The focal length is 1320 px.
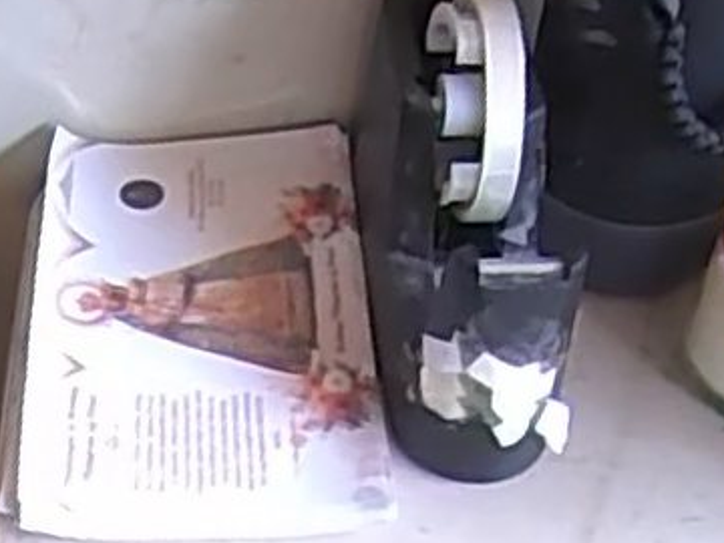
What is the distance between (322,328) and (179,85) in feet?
0.480

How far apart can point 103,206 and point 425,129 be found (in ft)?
0.547

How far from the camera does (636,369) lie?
55.5 cm

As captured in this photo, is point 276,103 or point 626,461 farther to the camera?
point 276,103

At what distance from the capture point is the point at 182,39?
0.599m

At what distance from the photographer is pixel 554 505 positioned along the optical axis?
500 millimetres

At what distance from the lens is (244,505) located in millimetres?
485

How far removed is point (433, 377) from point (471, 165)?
0.262 feet

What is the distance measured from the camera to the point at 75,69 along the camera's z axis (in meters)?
0.604

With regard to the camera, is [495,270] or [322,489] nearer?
[495,270]

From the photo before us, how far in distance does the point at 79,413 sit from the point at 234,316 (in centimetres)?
8.2

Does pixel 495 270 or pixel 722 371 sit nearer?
pixel 495 270

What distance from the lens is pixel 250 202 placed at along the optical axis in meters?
0.603

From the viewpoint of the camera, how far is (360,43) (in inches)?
23.77

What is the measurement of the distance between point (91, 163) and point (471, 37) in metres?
0.209

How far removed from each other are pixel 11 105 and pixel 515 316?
11.37 inches

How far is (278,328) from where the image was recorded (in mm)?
548

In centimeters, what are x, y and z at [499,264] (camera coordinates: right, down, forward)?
(4.5, -0.2, 44.1)

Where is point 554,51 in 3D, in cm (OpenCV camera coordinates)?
(7.6, -8.8, 53.8)

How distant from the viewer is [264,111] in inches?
24.66

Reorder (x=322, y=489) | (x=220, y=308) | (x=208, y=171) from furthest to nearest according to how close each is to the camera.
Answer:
1. (x=208, y=171)
2. (x=220, y=308)
3. (x=322, y=489)

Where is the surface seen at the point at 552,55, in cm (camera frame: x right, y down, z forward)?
(7.5, -8.6, 54.0)

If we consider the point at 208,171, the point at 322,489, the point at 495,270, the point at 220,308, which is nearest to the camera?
the point at 495,270
